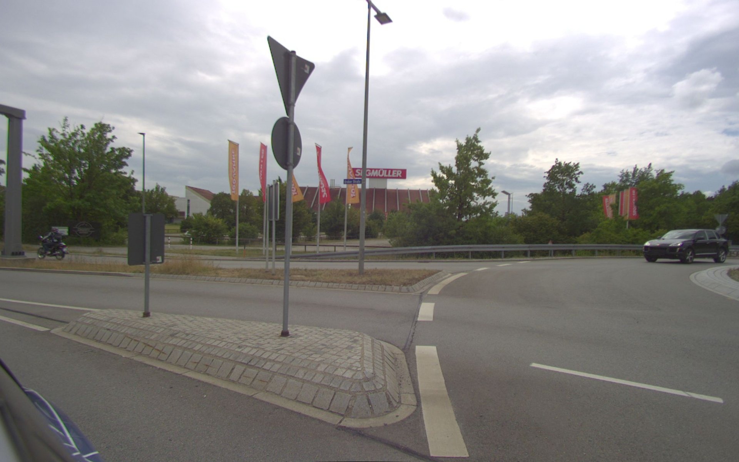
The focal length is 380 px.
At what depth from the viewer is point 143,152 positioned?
27585mm

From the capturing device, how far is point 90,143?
32600mm

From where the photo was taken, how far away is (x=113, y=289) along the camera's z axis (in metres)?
10.1

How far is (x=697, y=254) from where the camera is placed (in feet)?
61.2

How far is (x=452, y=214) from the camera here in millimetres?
33788

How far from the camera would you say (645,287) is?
10264 millimetres

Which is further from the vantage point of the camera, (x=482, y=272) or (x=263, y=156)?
(x=263, y=156)

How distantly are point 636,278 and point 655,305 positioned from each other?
565cm

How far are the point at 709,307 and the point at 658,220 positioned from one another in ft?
164

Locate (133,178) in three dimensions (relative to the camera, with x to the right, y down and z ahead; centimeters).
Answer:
(-1998, -431, 3329)

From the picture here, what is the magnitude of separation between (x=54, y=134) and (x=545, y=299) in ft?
127

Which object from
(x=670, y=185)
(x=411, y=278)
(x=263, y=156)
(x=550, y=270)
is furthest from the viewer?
(x=670, y=185)

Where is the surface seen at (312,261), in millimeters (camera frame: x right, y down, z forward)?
(-2537, 1542, 18886)

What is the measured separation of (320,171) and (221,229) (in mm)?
22878

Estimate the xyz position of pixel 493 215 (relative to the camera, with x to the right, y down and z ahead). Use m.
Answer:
(10.50, -1.10, 31.16)

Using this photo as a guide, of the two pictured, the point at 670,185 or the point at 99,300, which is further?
the point at 670,185

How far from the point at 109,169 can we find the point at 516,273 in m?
32.7

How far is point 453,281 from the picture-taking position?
37.1 feet

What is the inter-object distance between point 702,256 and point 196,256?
75.7 ft

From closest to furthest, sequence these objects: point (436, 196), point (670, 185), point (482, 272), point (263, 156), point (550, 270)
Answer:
1. point (482, 272)
2. point (550, 270)
3. point (263, 156)
4. point (436, 196)
5. point (670, 185)

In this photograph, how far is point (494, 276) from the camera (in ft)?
41.8

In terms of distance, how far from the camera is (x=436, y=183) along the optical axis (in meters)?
30.0

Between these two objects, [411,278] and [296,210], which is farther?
[411,278]
